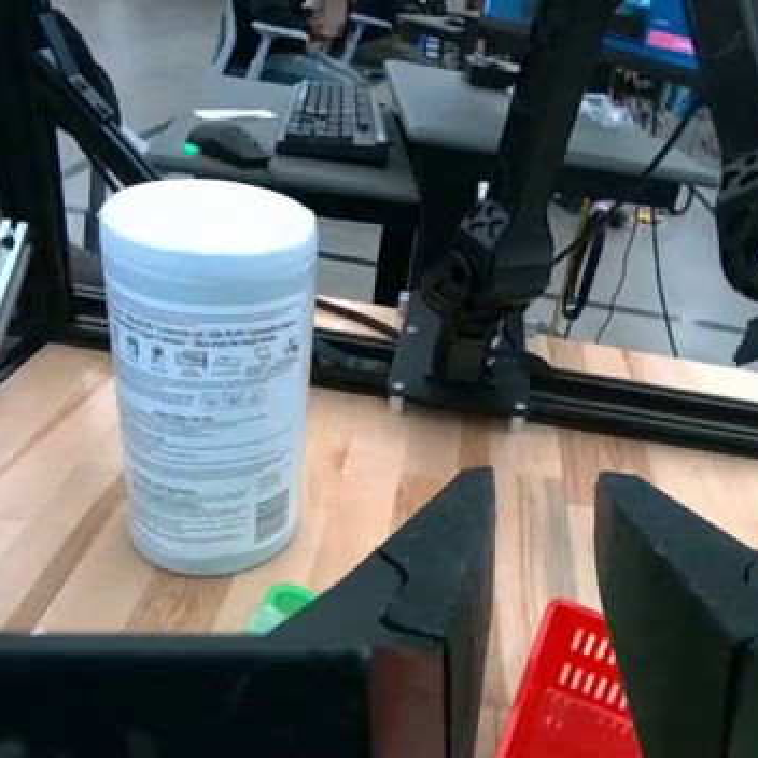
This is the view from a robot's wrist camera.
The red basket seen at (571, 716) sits 12.9 in from the gripper's fingertips.
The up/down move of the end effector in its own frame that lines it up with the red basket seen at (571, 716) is 10.2 in down.
